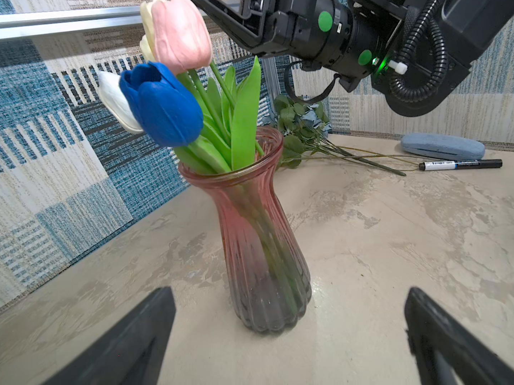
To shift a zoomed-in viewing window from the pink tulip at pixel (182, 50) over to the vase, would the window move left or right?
right
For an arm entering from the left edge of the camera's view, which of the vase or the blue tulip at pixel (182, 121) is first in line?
the blue tulip
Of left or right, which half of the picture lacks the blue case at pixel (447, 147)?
left
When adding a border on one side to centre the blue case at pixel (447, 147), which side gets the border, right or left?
right
